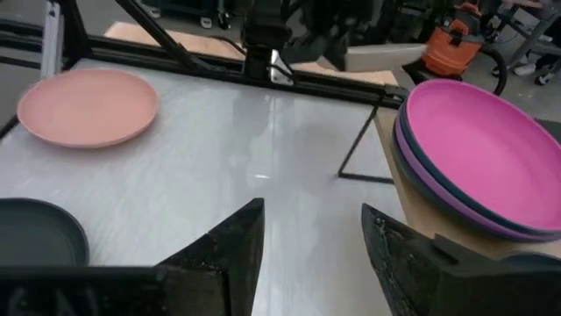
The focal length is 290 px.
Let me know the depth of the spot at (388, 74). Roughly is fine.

approximately 31 inches

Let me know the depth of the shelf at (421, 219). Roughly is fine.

approximately 11 inches

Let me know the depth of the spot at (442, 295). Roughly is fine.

approximately 2 inches

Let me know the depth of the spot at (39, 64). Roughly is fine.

approximately 21 inches

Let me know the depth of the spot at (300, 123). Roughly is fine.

approximately 22 inches

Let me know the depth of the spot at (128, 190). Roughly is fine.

approximately 16 inches

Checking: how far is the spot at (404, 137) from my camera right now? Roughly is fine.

approximately 11 inches

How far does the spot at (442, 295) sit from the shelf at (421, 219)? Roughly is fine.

approximately 9 inches

